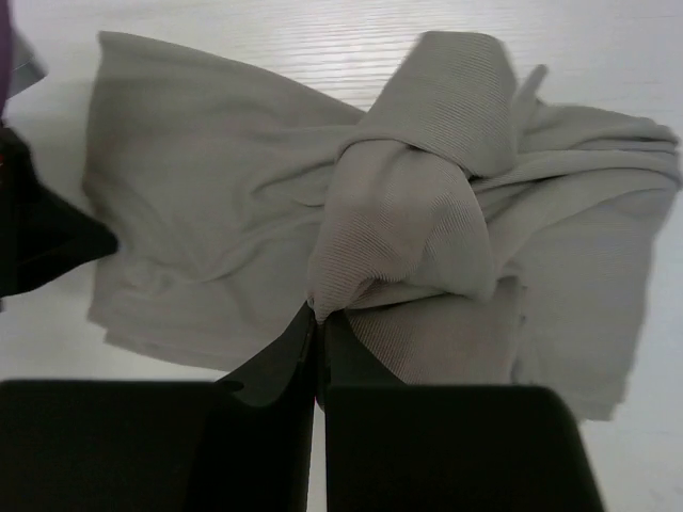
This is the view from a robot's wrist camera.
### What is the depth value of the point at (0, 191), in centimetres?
20.7 cm

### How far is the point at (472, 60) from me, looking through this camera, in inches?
7.2 in

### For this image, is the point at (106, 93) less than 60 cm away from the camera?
yes

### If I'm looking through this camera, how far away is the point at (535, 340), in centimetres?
27.5 cm

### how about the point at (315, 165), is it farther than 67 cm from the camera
no

